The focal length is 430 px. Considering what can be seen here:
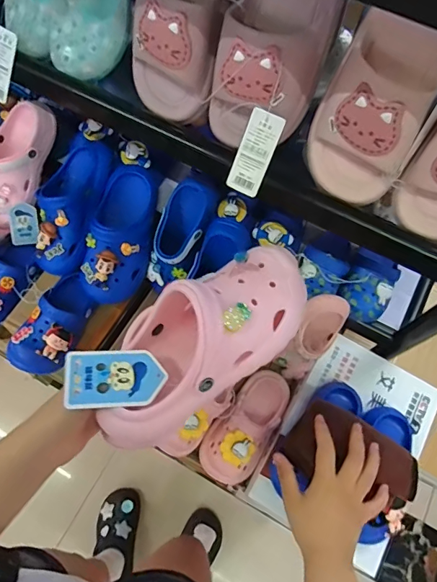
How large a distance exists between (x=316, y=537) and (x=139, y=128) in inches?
26.86

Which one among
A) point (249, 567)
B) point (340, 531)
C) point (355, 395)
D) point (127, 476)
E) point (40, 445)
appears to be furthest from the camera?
point (127, 476)

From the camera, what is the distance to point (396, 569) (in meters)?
1.19

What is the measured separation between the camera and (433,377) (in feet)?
4.71

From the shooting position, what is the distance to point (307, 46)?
0.44m

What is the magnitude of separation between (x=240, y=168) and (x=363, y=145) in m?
0.14

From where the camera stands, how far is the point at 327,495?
460 millimetres

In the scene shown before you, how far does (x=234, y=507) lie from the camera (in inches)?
47.53

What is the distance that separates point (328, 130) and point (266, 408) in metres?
0.42

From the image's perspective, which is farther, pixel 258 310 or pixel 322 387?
pixel 322 387

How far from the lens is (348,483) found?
1.549ft

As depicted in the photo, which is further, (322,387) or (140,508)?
(140,508)

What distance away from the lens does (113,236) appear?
2.228 feet

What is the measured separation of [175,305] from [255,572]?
1027mm

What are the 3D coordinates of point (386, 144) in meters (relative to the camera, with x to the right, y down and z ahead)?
(0.169, -0.147, 0.427)

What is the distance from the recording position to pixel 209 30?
0.46 m

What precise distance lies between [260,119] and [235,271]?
7.68 inches

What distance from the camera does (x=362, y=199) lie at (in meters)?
0.50

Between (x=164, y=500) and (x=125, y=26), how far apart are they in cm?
117.6

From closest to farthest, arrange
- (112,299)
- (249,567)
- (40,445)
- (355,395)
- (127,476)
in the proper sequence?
(40,445), (355,395), (112,299), (249,567), (127,476)

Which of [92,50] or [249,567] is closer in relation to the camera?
[92,50]

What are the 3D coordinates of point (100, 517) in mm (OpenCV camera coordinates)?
(-314, 605, 1138)

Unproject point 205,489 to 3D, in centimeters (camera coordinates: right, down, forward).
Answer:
(-3.9, 58.3, 125.1)
